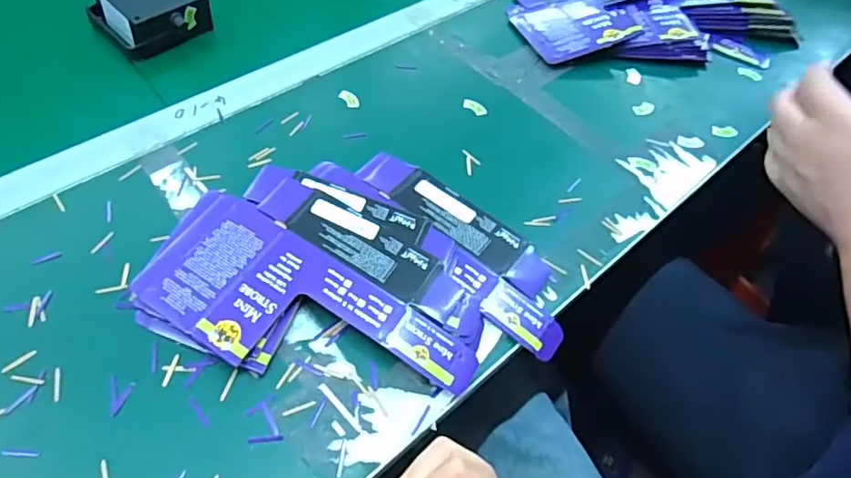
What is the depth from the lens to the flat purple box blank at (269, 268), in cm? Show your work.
Opposite edges: (182, 218), (462, 391)
Actual size across the line of sight ≈ 21.9 cm
Size in the image = √((462 − 182)² + (391 − 218)²) = 329 px
Focal length ≈ 580 px
Distance from the camera = focal length × actual size ÷ size in the image = 580 × 21.9 ÷ 329 = 38.6 cm
